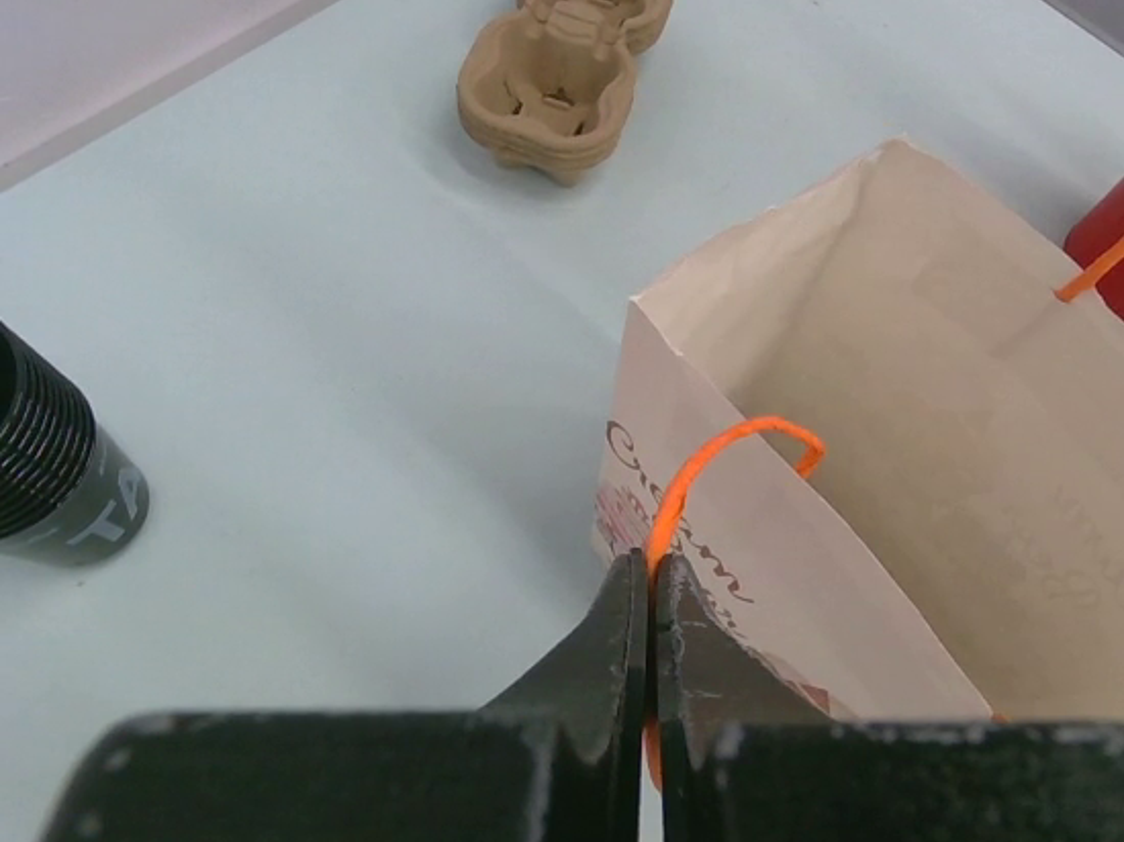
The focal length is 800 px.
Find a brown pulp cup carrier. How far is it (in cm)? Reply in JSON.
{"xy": [546, 80], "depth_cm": 54.5}
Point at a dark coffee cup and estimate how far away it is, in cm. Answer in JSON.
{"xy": [74, 499], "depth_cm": 35.3}
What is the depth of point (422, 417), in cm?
47.7
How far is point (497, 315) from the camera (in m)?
0.51
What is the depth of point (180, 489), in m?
0.44
